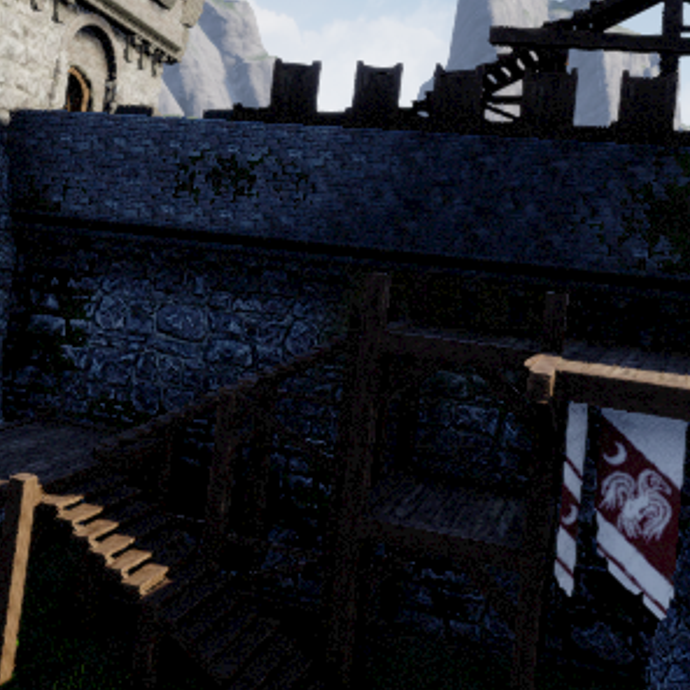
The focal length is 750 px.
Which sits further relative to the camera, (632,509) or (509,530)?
(509,530)

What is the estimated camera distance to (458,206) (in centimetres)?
1508

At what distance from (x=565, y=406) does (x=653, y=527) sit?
15.5ft

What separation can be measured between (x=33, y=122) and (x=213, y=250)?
5.86 meters

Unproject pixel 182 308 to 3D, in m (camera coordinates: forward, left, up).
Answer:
(18.10, 3.69, 1.02)

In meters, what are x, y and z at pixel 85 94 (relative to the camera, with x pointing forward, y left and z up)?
(22.50, 7.78, 7.72)

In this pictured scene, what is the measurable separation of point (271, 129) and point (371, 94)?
243 cm

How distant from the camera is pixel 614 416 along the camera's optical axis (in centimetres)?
1012

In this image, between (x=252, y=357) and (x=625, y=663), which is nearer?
(x=625, y=663)

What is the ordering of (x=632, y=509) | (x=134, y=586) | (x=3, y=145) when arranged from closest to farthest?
(x=632, y=509) → (x=134, y=586) → (x=3, y=145)

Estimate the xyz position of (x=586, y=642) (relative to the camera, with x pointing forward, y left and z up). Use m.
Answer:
(15.60, -4.86, -5.68)

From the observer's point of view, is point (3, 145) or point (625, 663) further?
point (3, 145)

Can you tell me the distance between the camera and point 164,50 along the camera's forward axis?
25.1 metres

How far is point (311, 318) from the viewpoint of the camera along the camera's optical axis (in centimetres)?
1701

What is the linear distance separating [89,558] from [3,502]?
2.50 metres

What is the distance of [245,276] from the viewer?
1747 centimetres

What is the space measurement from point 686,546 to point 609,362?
3204 mm

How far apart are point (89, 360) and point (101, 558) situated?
6.99 metres

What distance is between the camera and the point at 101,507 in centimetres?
1388

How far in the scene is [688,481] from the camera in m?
14.6

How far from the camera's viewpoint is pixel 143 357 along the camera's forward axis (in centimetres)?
1857

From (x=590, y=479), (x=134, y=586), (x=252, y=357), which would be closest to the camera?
(x=134, y=586)

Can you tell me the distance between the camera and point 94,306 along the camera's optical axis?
1893 cm
